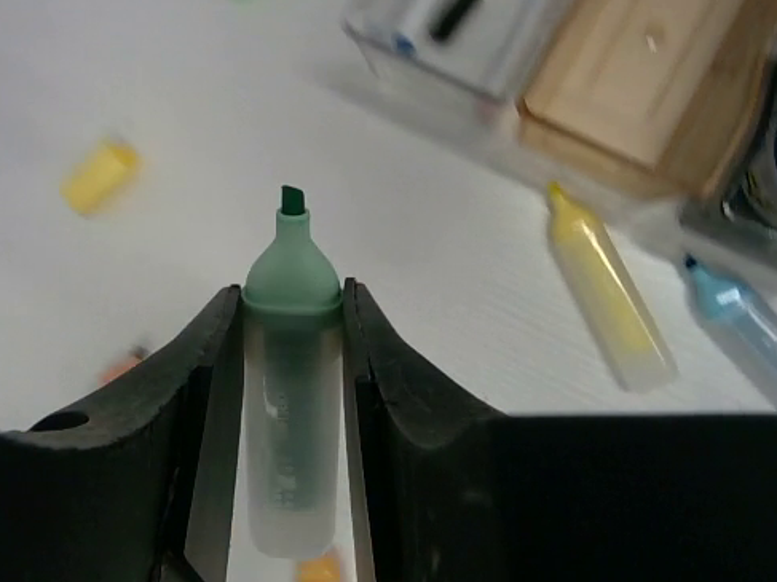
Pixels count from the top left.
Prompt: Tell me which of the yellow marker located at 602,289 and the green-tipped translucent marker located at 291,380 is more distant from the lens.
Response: The yellow marker.

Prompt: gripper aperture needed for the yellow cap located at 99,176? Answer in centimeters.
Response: 2.7 centimeters.

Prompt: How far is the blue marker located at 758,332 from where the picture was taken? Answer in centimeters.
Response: 28.3 centimeters.

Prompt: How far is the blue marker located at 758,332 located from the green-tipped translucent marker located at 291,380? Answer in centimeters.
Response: 25.1 centimeters.

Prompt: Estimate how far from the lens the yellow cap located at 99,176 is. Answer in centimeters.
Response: 36.6 centimeters.

